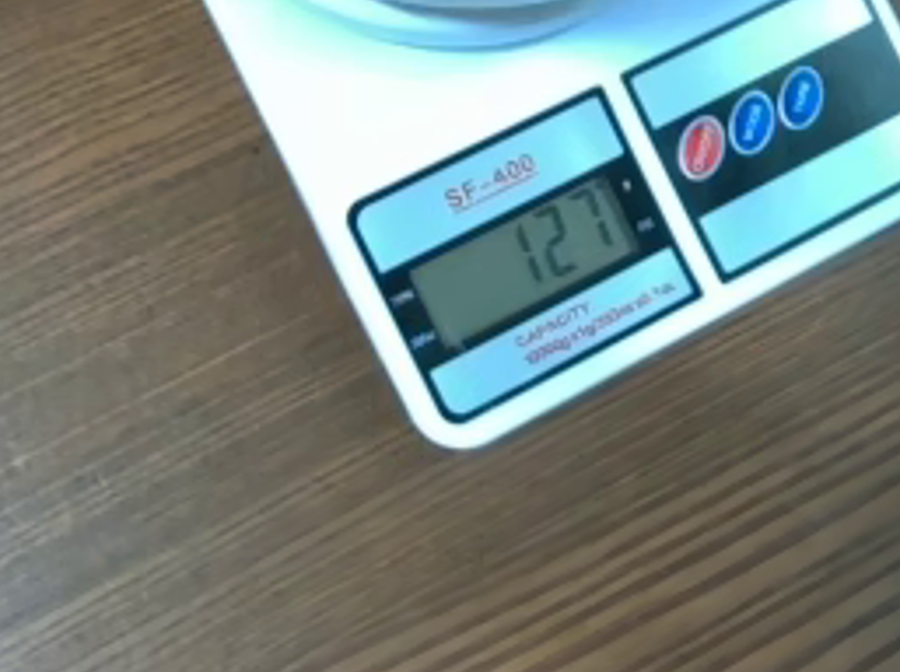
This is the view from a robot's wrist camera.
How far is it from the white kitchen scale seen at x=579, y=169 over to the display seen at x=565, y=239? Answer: around 1.7 centimetres
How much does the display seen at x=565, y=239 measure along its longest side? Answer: around 5.0 centimetres
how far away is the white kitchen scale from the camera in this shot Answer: around 26.8 centimetres
